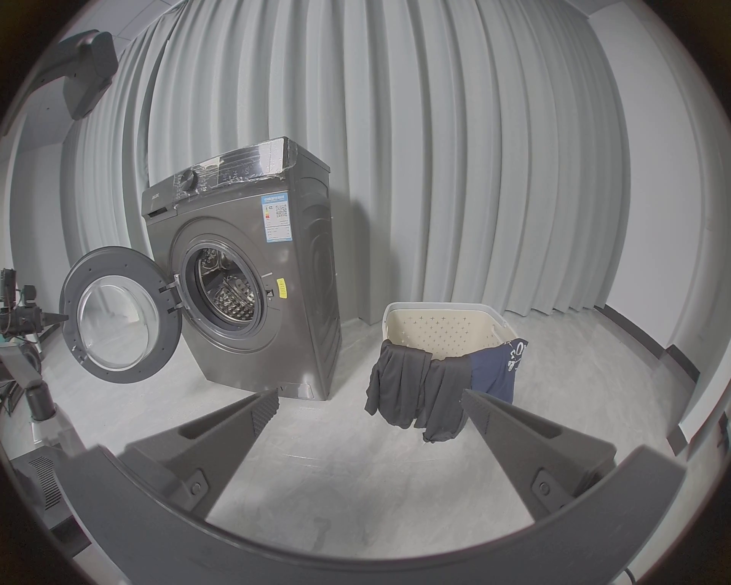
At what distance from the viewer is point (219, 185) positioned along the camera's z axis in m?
0.373

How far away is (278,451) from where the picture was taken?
499 mm

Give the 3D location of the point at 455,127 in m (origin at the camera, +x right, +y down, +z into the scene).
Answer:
(0.412, -0.761, 0.703)

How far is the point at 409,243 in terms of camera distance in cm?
97.8

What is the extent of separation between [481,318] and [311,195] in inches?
26.94

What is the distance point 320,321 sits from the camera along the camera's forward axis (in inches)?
24.52

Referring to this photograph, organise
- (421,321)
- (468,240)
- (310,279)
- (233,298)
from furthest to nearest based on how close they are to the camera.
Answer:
(468,240), (233,298), (421,321), (310,279)

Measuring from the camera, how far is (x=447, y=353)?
0.730m

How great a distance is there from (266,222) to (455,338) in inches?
28.14

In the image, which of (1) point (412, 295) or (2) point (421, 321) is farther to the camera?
(1) point (412, 295)

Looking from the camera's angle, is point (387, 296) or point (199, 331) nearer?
point (199, 331)

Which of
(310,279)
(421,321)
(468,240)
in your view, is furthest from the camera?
(468,240)

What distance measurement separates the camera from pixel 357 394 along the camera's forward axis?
0.725m

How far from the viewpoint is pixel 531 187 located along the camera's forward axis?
852 millimetres

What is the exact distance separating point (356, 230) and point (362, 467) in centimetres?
98.4

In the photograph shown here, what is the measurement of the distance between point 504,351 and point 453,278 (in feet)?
2.323

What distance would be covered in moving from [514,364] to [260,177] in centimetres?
74.3

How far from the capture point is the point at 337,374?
2.709ft

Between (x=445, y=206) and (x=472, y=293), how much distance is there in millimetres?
517

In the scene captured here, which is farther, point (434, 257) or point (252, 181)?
point (434, 257)

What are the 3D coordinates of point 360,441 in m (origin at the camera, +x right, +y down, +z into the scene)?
(-0.017, 0.478, 0.548)

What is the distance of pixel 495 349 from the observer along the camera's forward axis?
1.416ft

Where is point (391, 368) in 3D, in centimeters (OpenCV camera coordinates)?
(6.1, 18.0, 45.2)
